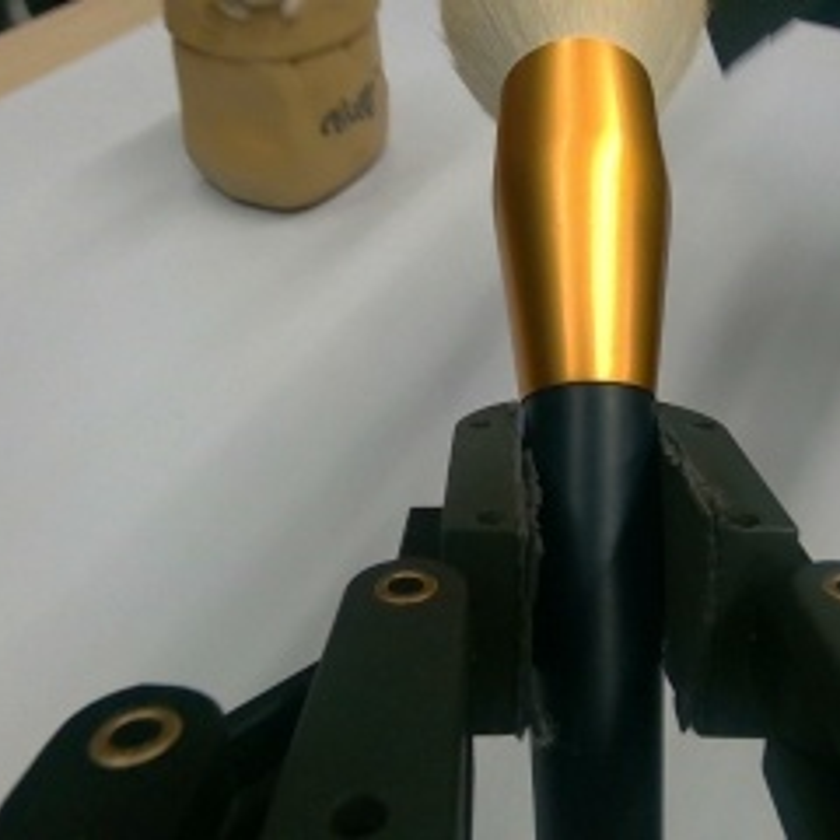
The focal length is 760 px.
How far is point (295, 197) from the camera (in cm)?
29.6
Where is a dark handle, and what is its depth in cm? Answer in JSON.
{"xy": [600, 509], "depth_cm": 8.2}
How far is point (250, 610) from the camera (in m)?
0.20
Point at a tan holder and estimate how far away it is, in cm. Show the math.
Pixel: (274, 85)
Opposite edges: (183, 106), (386, 106)
Apparent size = 386 - 183 = 203 px
Real size: about 7.5 cm
Distance = focal length * real size / apparent size = 760 * 7.5 / 203 = 28.1 cm
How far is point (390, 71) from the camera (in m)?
0.37
